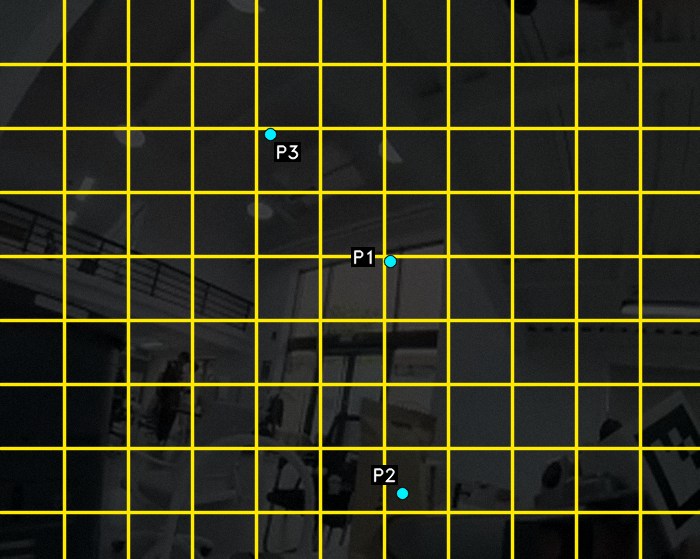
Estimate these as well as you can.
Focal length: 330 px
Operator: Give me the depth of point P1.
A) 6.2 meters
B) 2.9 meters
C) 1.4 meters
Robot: A) 6.2 meters
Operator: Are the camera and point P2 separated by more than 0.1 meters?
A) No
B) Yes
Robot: B) Yes
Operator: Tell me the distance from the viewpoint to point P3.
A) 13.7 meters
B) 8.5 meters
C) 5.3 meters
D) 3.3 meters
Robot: C) 5.3 meters
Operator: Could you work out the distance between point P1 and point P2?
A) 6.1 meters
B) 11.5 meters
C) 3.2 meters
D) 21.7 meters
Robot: A) 6.1 meters
